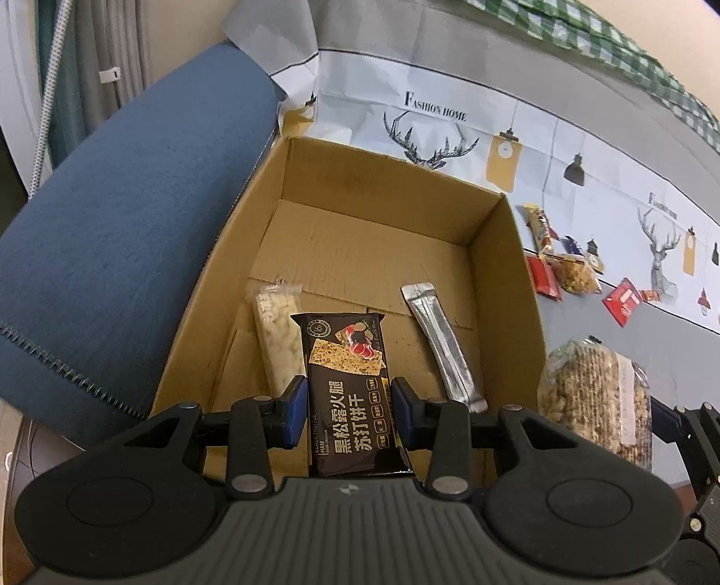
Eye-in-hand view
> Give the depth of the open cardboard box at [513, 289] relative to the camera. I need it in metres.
0.327 m
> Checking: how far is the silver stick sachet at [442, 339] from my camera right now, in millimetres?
344 mm
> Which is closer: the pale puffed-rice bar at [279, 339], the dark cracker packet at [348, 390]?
the dark cracker packet
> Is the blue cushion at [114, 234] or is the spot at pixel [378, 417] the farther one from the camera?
the blue cushion at [114, 234]
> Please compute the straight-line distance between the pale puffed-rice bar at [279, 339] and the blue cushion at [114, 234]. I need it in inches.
6.5 in
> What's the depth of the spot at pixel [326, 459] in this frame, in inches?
4.8 in
